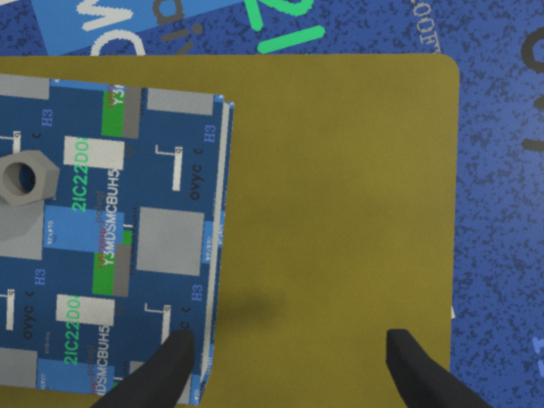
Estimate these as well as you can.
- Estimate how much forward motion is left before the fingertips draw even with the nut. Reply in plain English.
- 2.1 centimeters ahead.
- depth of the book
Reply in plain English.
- Depth: 18.5 centimeters.
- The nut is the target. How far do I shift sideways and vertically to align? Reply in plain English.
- Roughly 10.9 centimeters to the left and 5.8 centimeters up.
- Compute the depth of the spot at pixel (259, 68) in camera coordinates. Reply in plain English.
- 20.8 centimeters.
